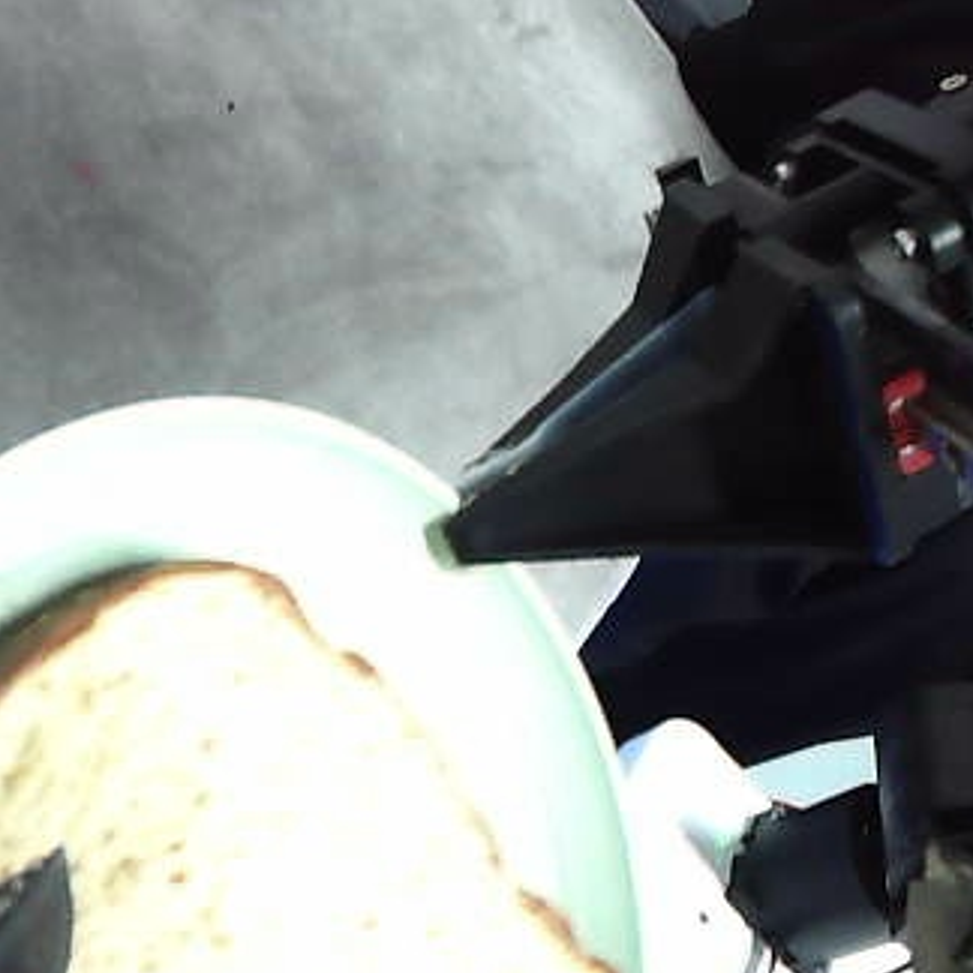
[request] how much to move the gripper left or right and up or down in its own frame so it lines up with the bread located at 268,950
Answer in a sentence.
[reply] You'd move 1.4 inches left and 2.0 inches down.
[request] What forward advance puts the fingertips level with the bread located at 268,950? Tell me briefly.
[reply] 2.6 inches forward.
